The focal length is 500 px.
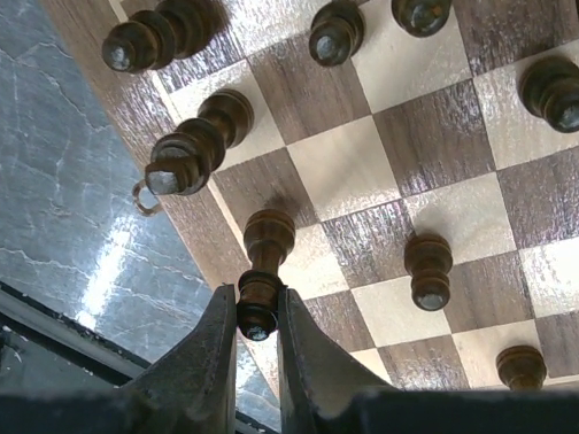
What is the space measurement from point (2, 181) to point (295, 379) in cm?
20.2

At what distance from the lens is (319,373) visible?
82mm

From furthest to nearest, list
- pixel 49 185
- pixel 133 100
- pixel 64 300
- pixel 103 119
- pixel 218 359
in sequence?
pixel 64 300 > pixel 49 185 > pixel 103 119 > pixel 133 100 > pixel 218 359

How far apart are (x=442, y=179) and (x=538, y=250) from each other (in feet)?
0.136

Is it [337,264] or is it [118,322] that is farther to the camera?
[118,322]

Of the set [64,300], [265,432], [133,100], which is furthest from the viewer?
[265,432]

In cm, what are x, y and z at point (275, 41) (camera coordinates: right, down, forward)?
(-0.5, -5.2, 15.1)

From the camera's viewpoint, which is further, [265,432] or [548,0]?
[265,432]

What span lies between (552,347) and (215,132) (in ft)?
0.481

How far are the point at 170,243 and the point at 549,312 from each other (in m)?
0.156

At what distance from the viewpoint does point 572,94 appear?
12.0 cm

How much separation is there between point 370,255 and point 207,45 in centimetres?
9.0

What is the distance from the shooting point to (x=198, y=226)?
188 millimetres

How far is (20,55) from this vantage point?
193 millimetres

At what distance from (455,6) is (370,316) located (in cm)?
11.2

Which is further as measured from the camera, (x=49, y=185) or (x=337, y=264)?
(x=49, y=185)

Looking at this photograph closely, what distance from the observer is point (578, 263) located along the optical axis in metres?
0.168

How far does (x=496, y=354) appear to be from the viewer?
0.192 metres

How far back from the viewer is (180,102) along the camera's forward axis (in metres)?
0.165

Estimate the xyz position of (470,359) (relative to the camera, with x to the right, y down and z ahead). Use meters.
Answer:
(0.071, 0.056, 0.195)

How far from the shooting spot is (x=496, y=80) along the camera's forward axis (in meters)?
0.145

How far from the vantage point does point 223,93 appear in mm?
158

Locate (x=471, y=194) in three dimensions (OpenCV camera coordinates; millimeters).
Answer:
(58, -7, 163)
